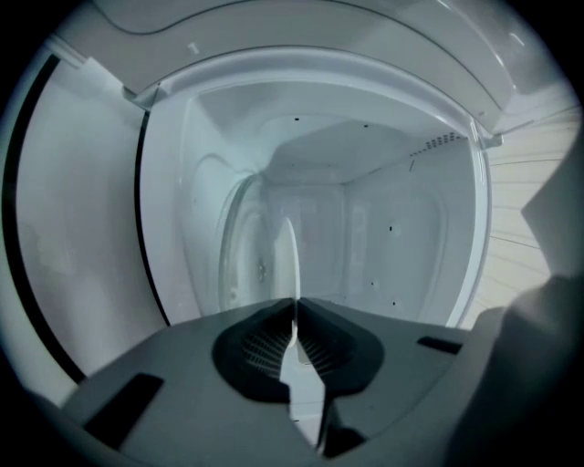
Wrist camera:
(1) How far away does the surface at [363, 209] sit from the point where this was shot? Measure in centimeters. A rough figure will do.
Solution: Roughly 21 cm from the viewpoint.
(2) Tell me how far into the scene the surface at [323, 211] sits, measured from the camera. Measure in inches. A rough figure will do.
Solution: Somewhere near 10 in.
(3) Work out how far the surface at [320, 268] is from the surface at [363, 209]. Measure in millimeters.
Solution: 138 mm or so.
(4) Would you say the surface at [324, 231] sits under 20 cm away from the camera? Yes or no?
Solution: No.
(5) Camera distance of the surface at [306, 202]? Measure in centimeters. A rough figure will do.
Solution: Roughly 25 cm.
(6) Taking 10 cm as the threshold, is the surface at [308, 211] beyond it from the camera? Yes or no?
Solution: Yes.
